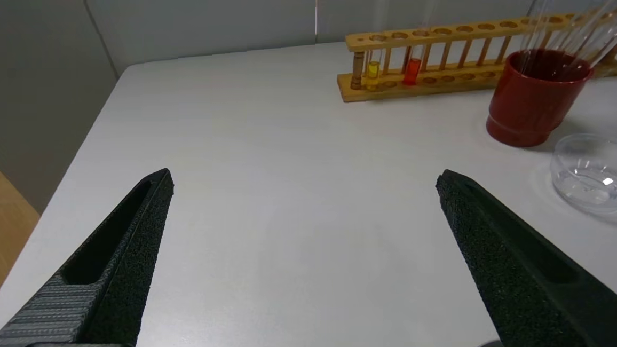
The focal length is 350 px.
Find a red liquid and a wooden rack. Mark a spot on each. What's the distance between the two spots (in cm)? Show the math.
Red liquid: at (414, 62), depth ≈ 48.9 cm
Wooden rack: at (445, 76), depth ≈ 51.8 cm
Gap in the image plane ≈ 5.9 cm
Depth gap = 51.8 - 48.9 = 2.9 cm
Straight-line distance = sqrt(gap in the image plane^2 + depth gap^2) = sqrt(5.9^2 + 2.9^2) = 6.6 cm
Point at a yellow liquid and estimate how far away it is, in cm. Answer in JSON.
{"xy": [374, 64], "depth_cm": 51.8}
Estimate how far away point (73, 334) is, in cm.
6.5
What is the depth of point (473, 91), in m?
0.510
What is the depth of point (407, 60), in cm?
51.6
